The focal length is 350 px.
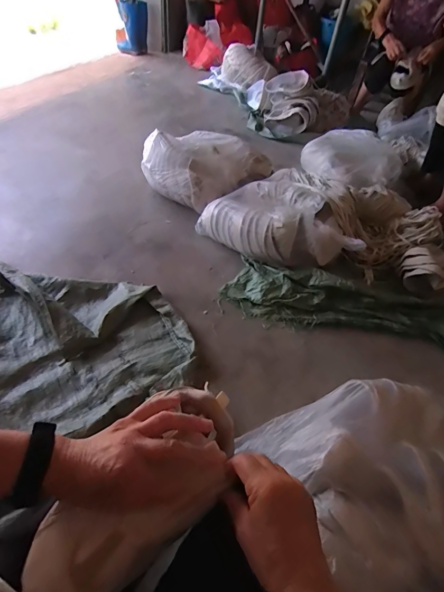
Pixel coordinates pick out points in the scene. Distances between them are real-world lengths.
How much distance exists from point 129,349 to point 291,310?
0.510m

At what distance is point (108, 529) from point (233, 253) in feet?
3.503

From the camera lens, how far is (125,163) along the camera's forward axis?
1.924m

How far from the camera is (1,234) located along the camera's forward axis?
1.328 metres

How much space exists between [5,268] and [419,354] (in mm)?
1242

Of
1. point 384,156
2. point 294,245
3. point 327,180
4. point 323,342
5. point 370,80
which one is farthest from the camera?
point 370,80

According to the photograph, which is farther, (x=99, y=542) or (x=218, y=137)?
(x=218, y=137)

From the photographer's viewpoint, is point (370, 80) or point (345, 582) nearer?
point (345, 582)

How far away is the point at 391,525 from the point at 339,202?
3.146ft

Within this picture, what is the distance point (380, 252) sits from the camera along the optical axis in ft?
4.178

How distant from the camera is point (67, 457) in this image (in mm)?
333

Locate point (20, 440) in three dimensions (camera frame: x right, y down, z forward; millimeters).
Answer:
(-191, 137, 328)

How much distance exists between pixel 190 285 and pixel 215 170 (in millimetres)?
609

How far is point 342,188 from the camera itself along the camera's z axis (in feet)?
4.127

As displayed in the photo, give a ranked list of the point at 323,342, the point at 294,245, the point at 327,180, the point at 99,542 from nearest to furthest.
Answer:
the point at 99,542, the point at 323,342, the point at 294,245, the point at 327,180

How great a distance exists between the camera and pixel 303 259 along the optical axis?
118.8 centimetres

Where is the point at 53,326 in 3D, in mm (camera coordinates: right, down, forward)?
(-446, 80, 918)

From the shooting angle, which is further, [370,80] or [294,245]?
[370,80]

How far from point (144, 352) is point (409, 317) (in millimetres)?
829

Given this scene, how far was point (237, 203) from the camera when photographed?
1.287m

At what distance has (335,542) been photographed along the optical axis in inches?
21.13

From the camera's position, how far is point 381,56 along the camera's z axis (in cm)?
195.6

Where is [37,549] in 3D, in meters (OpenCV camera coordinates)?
(-0.183, 0.252, 0.344)
